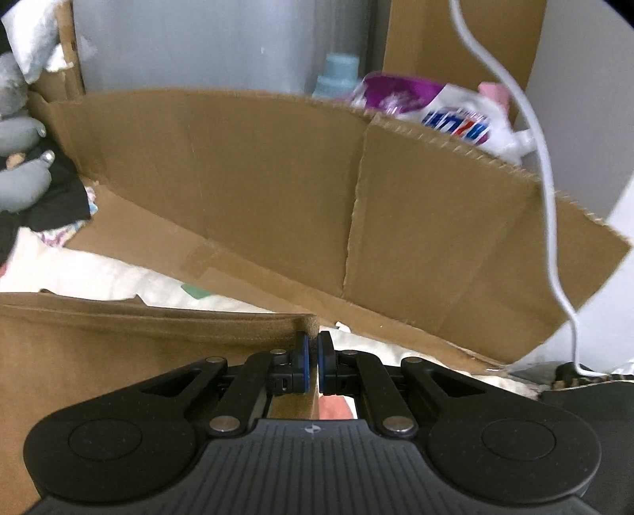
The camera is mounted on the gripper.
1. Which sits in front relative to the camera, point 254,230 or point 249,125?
Point 249,125.
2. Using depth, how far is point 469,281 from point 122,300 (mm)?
380 millimetres.
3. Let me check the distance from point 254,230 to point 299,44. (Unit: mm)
229 millimetres.
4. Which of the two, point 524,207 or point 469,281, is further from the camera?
Point 469,281.
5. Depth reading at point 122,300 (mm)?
306 millimetres.
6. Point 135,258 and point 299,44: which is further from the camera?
Point 135,258.
